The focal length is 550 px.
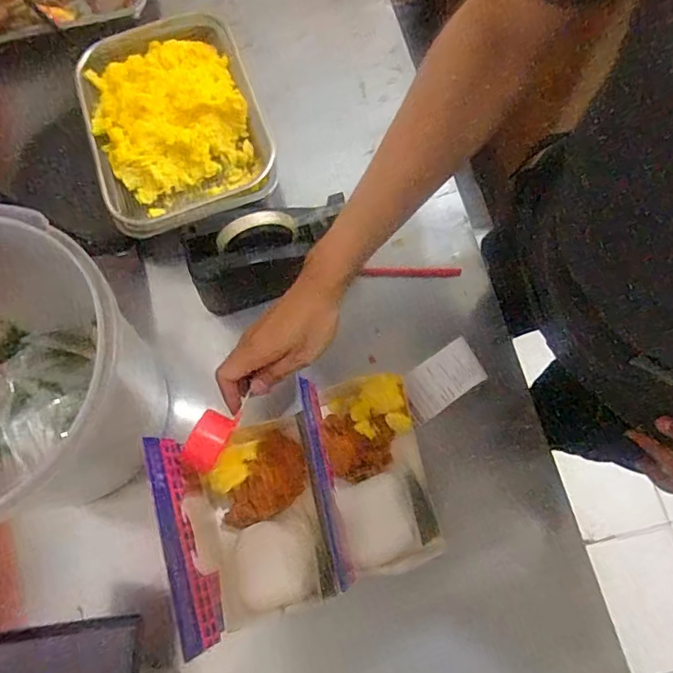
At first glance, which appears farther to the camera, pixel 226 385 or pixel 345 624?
pixel 345 624

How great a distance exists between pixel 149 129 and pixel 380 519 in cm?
52.1

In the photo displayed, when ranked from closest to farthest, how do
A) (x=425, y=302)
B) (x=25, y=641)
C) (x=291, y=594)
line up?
(x=25, y=641), (x=291, y=594), (x=425, y=302)

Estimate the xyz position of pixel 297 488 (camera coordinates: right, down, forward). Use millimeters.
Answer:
(-41, 158, 577)

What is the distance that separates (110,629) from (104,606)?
0.539ft

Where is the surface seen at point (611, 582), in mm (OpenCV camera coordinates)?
(653, 582, 1308)

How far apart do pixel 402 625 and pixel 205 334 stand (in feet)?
2.00

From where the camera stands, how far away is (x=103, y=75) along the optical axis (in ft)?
2.32

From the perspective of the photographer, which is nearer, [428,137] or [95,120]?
[428,137]

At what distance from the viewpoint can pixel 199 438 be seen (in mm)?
498

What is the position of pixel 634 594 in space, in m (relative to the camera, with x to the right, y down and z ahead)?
(0.702, 0.608, 1.299)

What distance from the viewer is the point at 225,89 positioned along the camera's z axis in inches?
26.56

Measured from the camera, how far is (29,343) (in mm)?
613

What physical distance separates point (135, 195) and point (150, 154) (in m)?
0.05

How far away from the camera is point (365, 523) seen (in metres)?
0.55

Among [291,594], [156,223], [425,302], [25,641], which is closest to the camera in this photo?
[25,641]

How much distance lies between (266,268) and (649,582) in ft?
4.13

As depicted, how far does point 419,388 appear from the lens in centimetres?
61.9

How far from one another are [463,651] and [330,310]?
38.5 cm

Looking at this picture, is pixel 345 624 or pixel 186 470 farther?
pixel 345 624

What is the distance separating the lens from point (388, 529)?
55.3 cm

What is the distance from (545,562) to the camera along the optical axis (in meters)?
0.59

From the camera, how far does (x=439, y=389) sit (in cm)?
61.1
